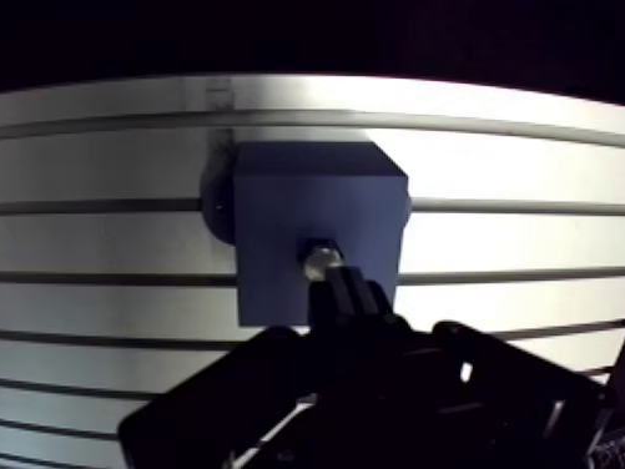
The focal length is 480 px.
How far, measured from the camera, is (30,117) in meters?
0.239

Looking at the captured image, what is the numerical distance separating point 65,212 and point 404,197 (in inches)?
7.89

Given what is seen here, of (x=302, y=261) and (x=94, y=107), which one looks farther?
(x=94, y=107)

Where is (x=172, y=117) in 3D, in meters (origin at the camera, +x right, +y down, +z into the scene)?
(-0.078, -0.066, 0.257)

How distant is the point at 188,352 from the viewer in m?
0.311

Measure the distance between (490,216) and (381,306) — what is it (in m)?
0.167

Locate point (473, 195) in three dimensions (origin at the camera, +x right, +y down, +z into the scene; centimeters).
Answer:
(9.9, -2.4, 28.2)

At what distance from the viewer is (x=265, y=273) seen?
0.695 ft

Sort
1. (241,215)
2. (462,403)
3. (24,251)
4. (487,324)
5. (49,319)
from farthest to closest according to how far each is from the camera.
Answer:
(487,324)
(49,319)
(24,251)
(241,215)
(462,403)

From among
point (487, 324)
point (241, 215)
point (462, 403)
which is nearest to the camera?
point (462, 403)

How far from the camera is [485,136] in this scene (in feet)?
0.882

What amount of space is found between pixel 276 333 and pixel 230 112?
0.163 metres

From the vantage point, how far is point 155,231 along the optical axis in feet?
0.902

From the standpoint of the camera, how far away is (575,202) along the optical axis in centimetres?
29.9

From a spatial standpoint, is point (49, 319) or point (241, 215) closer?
point (241, 215)

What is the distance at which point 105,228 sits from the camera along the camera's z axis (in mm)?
271

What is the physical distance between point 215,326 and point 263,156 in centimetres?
13.2

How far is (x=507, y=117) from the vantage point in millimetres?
265

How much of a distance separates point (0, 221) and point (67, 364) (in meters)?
0.118

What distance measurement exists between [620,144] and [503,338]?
0.547 ft

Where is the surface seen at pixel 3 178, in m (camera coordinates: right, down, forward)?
(-0.191, -0.036, 0.251)

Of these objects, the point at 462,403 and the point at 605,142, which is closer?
the point at 462,403

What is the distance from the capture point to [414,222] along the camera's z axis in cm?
28.6
